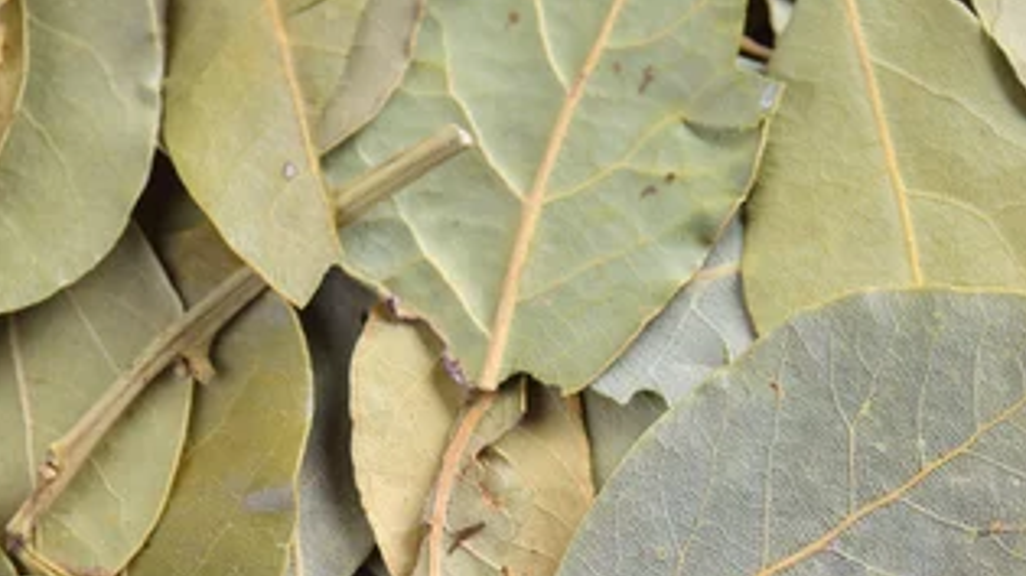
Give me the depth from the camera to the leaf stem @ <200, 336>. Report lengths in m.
0.244 m
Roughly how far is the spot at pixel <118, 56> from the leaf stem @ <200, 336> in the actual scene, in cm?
2.5 cm
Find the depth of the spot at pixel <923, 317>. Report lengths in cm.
23.0 cm
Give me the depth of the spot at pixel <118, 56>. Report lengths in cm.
24.1 cm
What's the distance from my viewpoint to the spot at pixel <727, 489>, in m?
0.232 m
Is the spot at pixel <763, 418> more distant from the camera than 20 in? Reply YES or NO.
NO
